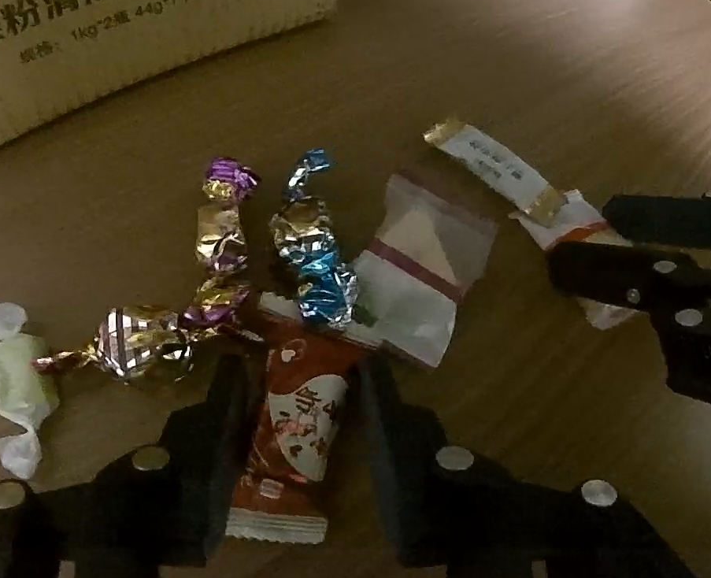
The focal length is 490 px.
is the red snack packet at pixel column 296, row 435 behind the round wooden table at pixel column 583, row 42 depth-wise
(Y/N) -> N
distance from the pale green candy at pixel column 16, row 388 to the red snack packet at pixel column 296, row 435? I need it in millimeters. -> Roughly 77 millimeters.
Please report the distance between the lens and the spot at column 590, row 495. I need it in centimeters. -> Depth: 7 centimeters.
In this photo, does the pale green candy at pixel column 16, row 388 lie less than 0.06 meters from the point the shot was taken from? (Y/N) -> N
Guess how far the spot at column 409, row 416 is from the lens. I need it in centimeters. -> I'd estimate 10 centimeters.
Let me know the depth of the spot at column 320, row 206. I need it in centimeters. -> About 14 centimeters from the camera.
